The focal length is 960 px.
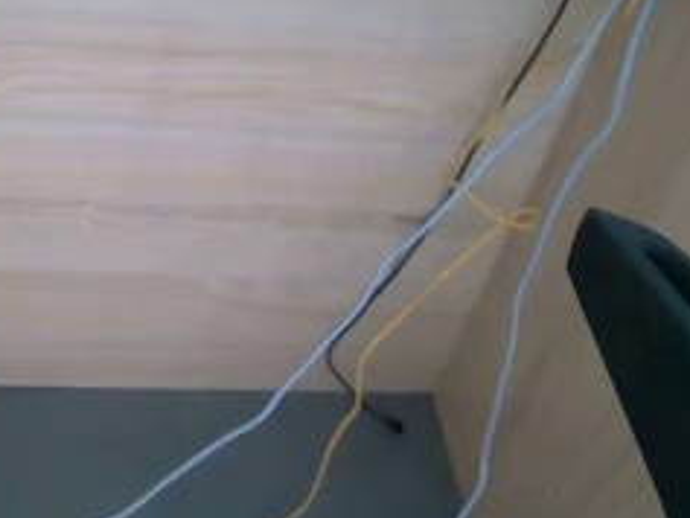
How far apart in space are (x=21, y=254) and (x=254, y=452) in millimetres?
371

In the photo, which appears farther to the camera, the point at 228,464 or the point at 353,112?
the point at 228,464

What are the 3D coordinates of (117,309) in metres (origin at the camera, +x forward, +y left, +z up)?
(1.090, 0.257, -0.060)

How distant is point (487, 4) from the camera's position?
918 mm

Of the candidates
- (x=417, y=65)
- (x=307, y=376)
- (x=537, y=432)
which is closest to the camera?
(x=417, y=65)

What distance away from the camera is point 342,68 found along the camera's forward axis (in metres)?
0.932

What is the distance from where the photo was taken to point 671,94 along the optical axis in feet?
2.901

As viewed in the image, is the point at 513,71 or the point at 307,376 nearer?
the point at 513,71

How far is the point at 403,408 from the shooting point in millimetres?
1263

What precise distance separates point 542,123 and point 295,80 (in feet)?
0.834

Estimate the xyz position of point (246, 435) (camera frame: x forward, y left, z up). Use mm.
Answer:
(1181, 121, -214)

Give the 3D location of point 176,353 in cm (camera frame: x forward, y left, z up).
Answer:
(116.4, 20.3, -11.6)

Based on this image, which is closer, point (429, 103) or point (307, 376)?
point (429, 103)

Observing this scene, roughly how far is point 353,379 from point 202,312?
230 mm

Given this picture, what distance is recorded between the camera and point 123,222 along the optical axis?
1.002 metres

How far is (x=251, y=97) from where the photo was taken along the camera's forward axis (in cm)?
93.0

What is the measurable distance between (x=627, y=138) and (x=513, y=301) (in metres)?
0.242

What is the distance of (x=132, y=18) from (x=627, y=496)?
0.599 m

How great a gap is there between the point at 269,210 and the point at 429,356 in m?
0.326

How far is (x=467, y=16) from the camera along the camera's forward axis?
924 millimetres

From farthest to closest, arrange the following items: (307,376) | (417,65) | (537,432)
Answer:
(307,376) → (537,432) → (417,65)

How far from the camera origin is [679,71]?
2.880ft

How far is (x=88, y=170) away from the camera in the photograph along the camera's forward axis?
946 mm
